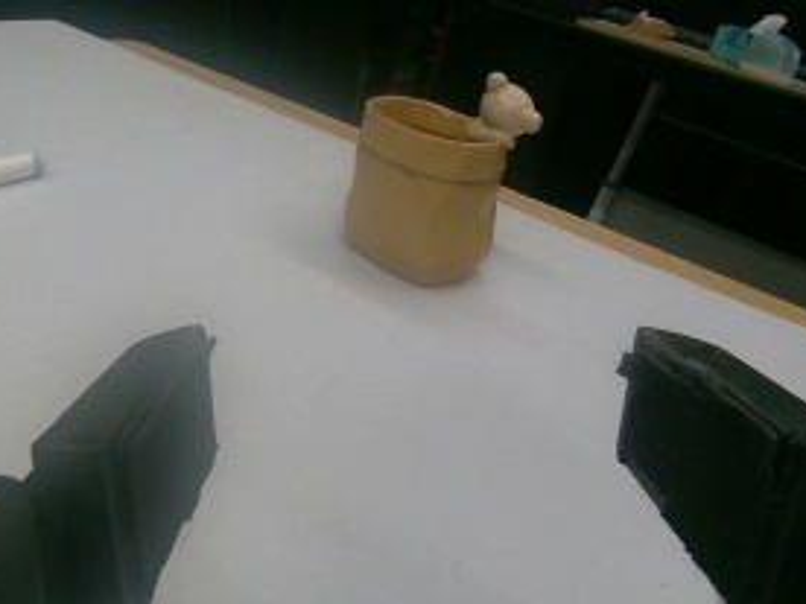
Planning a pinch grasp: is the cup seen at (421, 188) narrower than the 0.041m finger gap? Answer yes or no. no
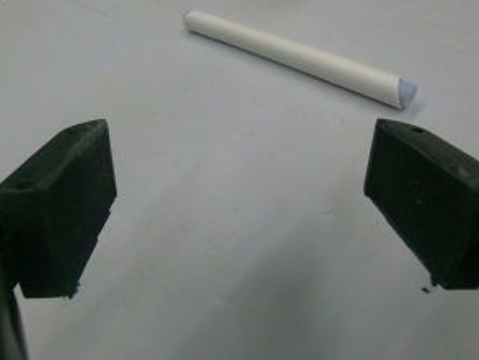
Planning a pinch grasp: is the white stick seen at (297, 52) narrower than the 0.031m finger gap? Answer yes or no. yes
